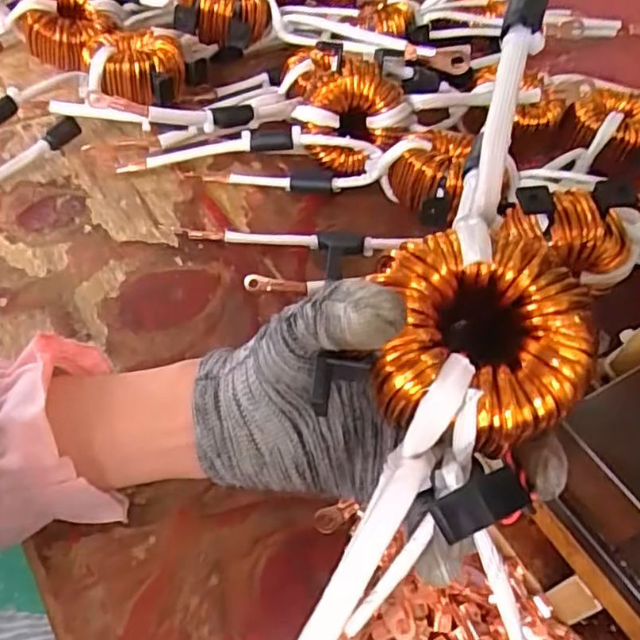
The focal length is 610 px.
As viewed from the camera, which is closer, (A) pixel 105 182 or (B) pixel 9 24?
(A) pixel 105 182

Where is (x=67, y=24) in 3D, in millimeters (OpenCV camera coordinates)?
(-206, -241, 470)

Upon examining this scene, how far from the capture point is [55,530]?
28.3cm

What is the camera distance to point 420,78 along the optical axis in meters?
0.461

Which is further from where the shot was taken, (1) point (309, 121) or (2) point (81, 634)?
(1) point (309, 121)

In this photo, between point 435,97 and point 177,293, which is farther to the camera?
point 435,97

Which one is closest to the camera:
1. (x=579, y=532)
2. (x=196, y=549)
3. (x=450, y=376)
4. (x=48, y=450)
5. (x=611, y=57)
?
(x=450, y=376)

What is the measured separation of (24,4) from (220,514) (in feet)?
1.448

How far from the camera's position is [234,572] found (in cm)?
28.9

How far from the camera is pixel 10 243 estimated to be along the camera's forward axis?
1.273ft

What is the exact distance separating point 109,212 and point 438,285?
0.287 metres

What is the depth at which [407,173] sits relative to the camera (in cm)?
41.8

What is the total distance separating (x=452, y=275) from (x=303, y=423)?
0.082 m

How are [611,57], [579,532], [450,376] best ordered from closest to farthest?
[450,376] < [579,532] < [611,57]

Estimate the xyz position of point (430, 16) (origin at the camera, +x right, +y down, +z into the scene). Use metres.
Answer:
(0.097, -0.272, 0.542)

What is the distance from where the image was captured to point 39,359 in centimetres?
25.2

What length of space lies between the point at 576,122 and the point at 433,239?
0.340m

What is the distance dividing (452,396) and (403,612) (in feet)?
0.455

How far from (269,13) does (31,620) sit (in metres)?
0.475

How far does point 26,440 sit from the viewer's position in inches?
9.18

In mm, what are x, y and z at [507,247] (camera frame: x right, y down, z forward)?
(64, -25, 215)

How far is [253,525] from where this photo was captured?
0.303 m

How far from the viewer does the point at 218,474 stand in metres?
0.263
